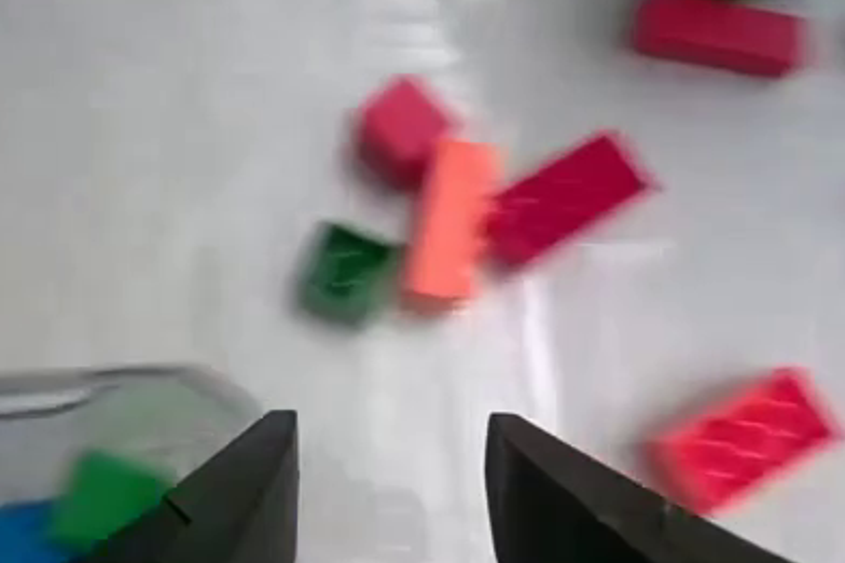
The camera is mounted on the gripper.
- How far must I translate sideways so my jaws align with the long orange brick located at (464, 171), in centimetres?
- 4.0 cm right.
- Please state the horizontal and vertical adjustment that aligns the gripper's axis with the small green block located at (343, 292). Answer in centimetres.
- 0.6 cm left, 2.7 cm down.
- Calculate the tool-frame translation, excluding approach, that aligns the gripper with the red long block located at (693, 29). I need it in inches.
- 5.9 in right, 2.8 in up.
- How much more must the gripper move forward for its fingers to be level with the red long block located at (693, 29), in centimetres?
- 23.8 cm.
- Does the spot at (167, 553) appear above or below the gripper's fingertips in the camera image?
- Below.
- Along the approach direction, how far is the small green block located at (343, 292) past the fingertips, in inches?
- 6.3 in.
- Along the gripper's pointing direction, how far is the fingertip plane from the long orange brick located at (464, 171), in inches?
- 6.9 in.
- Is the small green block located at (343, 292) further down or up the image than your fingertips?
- Up.
